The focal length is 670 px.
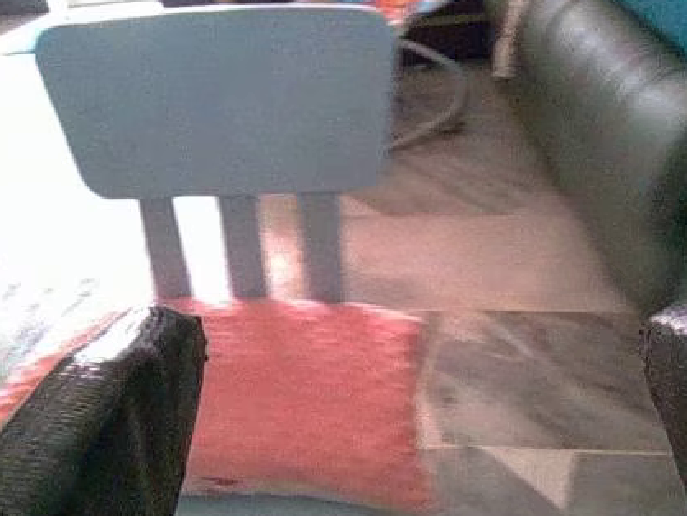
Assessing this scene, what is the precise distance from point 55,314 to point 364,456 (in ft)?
3.076

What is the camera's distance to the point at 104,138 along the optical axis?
0.714m

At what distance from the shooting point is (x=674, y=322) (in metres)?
0.092

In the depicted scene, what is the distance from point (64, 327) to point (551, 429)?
2.937ft

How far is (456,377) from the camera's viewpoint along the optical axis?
3.645 ft

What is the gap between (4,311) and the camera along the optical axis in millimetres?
1339

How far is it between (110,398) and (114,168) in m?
0.701

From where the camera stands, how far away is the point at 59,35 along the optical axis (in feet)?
2.216

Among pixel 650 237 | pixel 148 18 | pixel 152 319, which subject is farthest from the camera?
pixel 650 237

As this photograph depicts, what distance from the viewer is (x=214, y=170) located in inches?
28.39

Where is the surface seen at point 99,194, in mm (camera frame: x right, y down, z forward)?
(-262, -67, 741)

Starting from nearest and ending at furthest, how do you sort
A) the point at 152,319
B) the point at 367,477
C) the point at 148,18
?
the point at 152,319 → the point at 367,477 → the point at 148,18

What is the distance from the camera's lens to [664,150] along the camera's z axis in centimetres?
89.7

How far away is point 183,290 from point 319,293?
0.158m

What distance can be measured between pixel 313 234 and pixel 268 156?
99 mm

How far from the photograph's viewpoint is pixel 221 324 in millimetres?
700

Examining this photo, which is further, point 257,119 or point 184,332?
point 257,119

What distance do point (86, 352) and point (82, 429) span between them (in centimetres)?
1.5

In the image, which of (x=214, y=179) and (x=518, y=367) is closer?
(x=214, y=179)

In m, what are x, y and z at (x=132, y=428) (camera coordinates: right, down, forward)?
(-0.023, 0.019, 0.074)

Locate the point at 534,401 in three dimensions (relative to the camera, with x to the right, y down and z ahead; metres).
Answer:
(0.306, 0.229, 1.050)

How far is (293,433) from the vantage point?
59.2cm

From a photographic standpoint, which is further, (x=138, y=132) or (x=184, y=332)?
(x=138, y=132)
